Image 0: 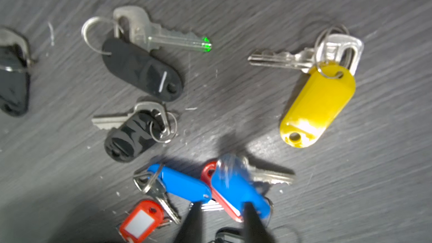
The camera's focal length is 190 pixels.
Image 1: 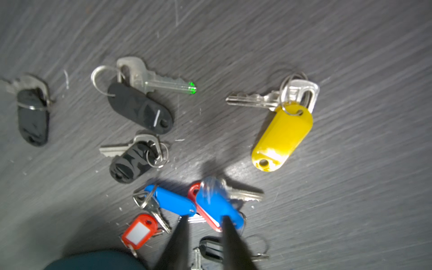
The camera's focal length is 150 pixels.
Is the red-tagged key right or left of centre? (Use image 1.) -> left
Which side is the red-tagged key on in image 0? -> left
